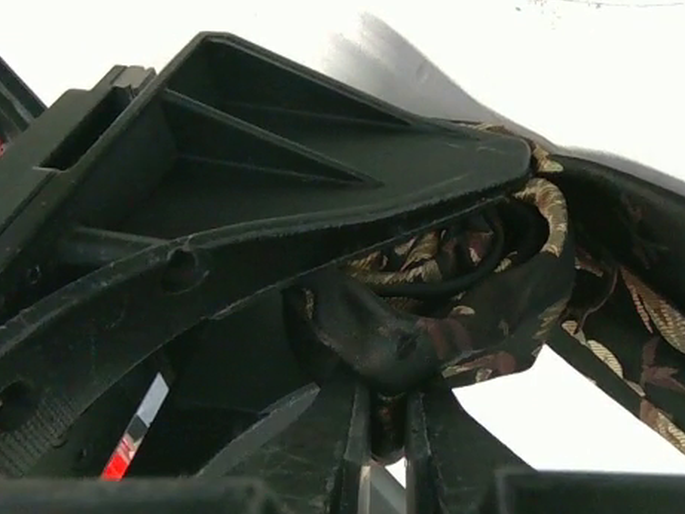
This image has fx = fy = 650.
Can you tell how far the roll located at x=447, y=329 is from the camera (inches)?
About 4.8 in from the camera.

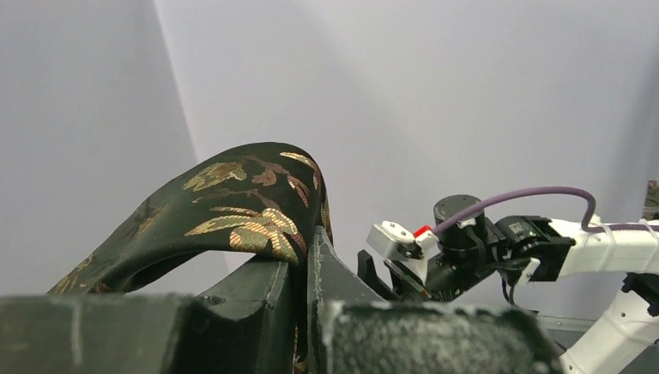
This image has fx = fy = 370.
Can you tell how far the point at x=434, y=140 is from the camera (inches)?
About 31.6 in from the camera.

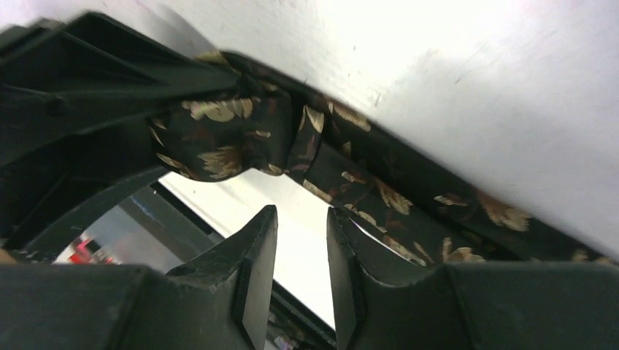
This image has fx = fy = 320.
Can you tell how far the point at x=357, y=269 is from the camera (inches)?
About 3.0 in from the camera.

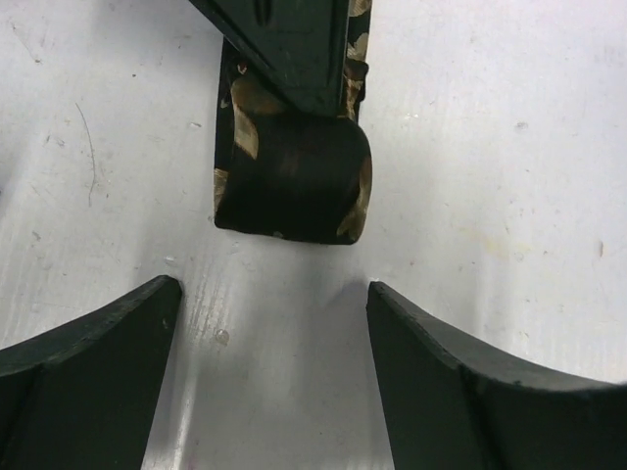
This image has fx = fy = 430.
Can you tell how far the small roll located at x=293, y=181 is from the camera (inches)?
About 5.3 in from the camera.

